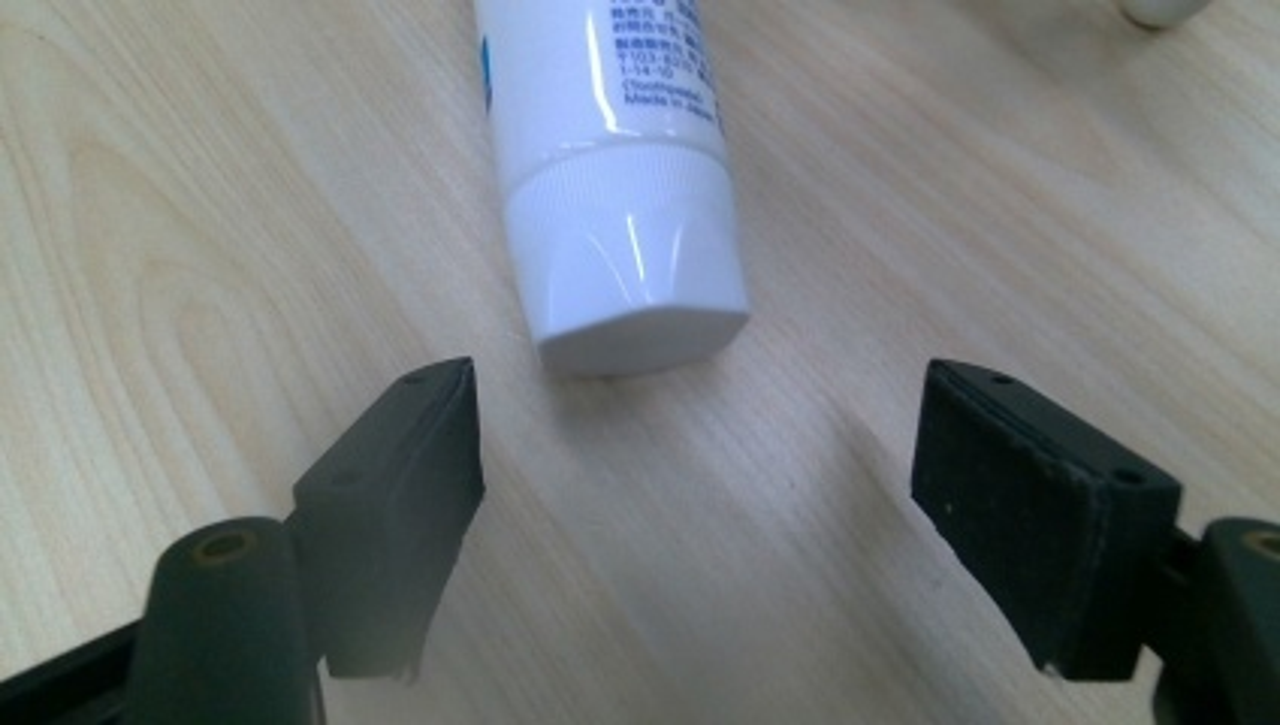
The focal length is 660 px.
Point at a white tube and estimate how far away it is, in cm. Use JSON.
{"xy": [599, 67], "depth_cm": 9.7}
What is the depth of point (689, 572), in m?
0.115
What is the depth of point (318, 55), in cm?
15.0
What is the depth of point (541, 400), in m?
0.125
